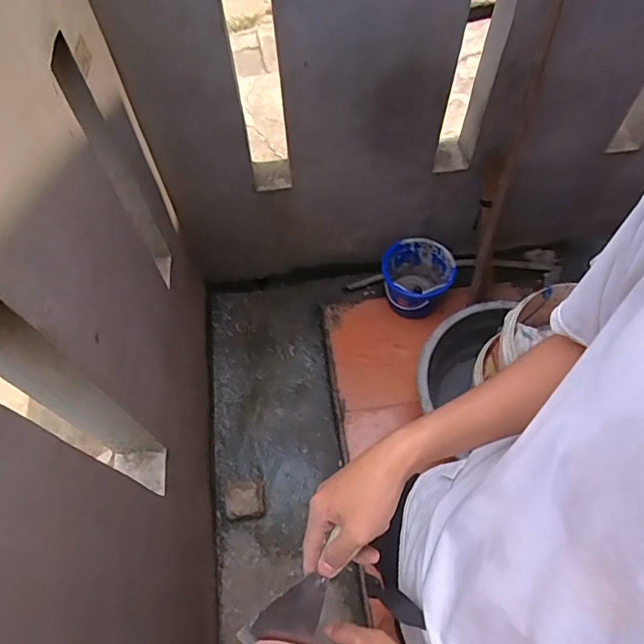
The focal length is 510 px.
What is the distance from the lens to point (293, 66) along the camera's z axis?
3.907ft

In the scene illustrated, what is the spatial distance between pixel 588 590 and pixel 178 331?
1218 mm

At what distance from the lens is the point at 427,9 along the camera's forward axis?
1.069 metres

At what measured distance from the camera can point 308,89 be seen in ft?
4.089

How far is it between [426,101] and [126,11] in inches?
29.27

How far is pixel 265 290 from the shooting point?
1.943m

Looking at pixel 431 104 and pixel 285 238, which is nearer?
pixel 431 104

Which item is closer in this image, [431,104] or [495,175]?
[431,104]

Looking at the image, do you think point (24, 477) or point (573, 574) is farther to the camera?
point (24, 477)

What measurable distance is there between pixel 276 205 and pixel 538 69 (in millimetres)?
827

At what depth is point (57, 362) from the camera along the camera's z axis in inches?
28.45

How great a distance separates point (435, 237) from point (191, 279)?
848 millimetres

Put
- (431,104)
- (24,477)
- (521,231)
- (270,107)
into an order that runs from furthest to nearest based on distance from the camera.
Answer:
(270,107)
(521,231)
(431,104)
(24,477)

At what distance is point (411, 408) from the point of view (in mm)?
1695

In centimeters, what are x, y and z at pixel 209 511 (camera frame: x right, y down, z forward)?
(-33.5, 56.3, 152.0)

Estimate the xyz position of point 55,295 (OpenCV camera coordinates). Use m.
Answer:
(-0.363, -0.036, 0.695)

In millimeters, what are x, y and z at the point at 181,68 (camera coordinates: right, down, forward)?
(-321, -581, 1171)

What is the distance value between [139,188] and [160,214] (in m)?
0.214

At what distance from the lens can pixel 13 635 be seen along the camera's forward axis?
0.512 meters

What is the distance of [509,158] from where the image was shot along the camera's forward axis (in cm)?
150.7

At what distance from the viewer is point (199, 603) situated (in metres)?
1.263

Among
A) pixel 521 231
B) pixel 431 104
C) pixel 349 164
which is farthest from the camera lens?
pixel 521 231

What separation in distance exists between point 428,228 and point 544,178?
1.279ft
